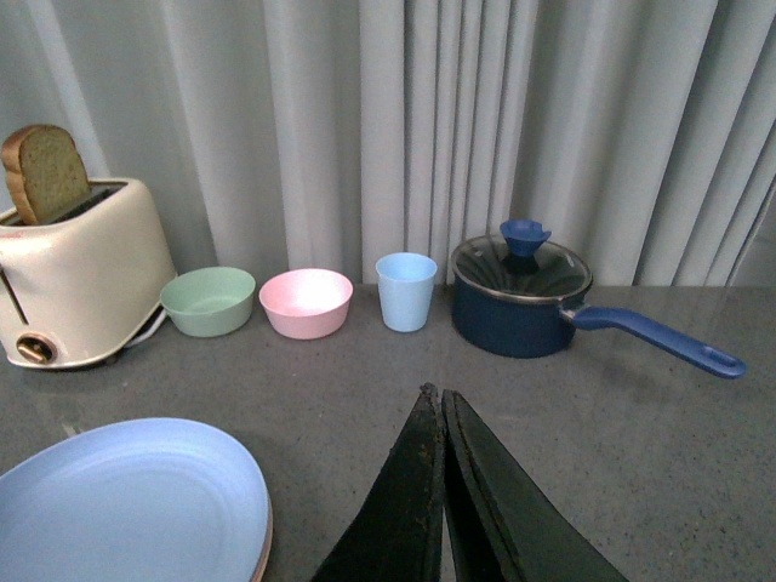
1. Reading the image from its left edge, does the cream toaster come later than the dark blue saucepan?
no
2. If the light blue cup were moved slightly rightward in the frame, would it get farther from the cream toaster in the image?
yes
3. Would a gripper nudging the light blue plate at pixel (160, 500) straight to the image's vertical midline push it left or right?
right
